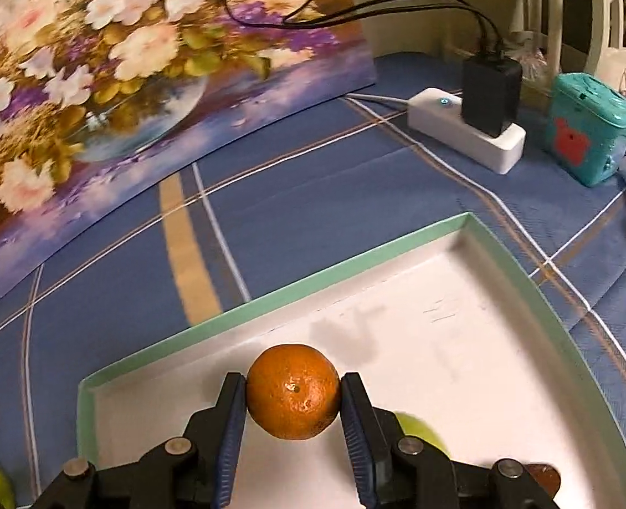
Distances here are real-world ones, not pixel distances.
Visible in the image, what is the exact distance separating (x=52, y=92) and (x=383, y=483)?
0.40 metres

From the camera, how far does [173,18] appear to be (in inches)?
10.32

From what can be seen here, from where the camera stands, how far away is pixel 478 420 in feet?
0.49

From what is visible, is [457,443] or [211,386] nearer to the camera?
[457,443]

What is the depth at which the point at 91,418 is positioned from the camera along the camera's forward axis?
170mm

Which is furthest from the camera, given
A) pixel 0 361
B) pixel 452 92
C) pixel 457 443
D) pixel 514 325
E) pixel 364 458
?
pixel 452 92

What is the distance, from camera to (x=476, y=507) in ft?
0.19

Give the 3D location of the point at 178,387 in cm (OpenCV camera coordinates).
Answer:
(-8.6, 8.4, 19.4)

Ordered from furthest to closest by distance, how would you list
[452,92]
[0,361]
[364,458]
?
[452,92] → [0,361] → [364,458]

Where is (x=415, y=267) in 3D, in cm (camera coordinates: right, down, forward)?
(6.6, 0.7, 21.4)

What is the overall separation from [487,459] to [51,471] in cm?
30.5

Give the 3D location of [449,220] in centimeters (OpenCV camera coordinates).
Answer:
(8.5, -2.2, 20.1)

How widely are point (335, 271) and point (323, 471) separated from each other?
112mm

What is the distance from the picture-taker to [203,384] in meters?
0.19

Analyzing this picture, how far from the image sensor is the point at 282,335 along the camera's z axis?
0.20 m

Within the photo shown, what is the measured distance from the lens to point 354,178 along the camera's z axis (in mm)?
279

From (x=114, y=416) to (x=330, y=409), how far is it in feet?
0.58

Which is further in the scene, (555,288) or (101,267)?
(101,267)

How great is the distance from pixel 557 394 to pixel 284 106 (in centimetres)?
36.7

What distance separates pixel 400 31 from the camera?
0.43 meters

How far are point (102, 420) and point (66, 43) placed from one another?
35.0 cm

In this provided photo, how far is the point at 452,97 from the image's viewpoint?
0.29 meters

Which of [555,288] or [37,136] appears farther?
[37,136]
